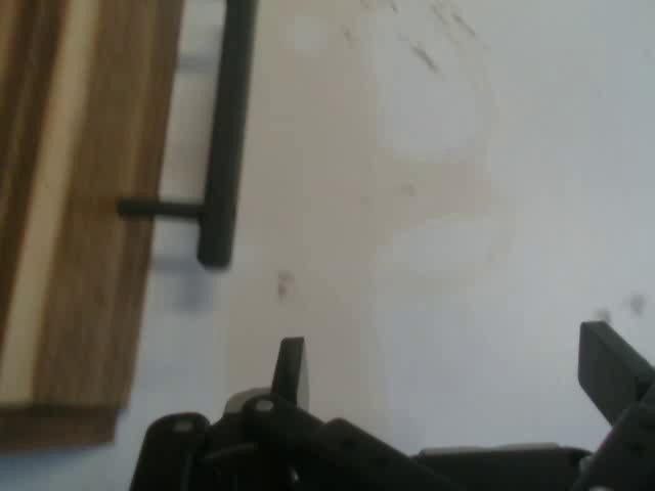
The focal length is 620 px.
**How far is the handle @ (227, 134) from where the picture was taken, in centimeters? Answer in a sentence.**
The camera sees the handle @ (227, 134) at a depth of 29.2 centimeters.

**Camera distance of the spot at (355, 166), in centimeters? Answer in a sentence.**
Looking through the camera, the spot at (355, 166) is about 36.8 centimeters away.

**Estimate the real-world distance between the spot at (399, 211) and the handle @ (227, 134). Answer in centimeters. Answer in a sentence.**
The distance of the spot at (399, 211) from the handle @ (227, 134) is about 11.6 centimeters.

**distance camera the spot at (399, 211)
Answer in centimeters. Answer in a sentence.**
The spot at (399, 211) lies at roughly 35.9 centimeters from the camera.

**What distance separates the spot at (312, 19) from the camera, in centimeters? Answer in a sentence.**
In this image, the depth of the spot at (312, 19) is roughly 39.4 centimeters.

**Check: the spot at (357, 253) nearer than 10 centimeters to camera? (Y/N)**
N

